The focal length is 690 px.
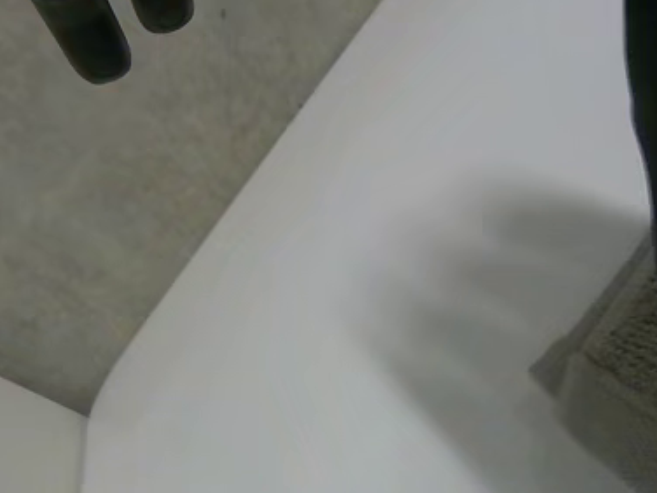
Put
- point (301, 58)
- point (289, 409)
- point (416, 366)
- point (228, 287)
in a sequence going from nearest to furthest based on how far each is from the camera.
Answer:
point (416, 366), point (289, 409), point (228, 287), point (301, 58)

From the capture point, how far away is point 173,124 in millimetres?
589

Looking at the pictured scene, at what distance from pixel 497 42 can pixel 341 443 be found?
22.2cm

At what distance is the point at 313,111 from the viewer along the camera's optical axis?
1.891ft

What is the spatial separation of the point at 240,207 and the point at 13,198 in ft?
0.60

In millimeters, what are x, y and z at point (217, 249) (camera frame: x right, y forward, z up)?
(-91, 574, -2)

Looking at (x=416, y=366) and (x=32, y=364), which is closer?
(x=416, y=366)

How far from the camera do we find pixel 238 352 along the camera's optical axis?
41.3 cm

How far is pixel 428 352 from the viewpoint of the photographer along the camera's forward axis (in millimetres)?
257

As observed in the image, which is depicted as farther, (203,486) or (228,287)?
(228,287)

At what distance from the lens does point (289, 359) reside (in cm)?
35.3

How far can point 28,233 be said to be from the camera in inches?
22.95

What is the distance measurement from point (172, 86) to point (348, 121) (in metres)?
0.18

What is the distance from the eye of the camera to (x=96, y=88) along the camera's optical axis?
565 mm

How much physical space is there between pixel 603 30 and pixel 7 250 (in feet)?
1.62

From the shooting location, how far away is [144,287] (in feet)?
2.04

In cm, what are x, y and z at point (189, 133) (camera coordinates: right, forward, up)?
(-11.8, 59.4, 9.7)

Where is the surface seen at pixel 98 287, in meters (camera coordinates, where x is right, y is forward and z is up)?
(-0.199, 0.611, -0.036)

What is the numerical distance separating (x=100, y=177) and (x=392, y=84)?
10.64 inches

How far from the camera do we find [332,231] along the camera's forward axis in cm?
39.8

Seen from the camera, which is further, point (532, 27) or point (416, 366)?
point (532, 27)

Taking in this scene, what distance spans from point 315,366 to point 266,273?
13.2 cm

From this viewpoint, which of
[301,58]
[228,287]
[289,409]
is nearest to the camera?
[289,409]
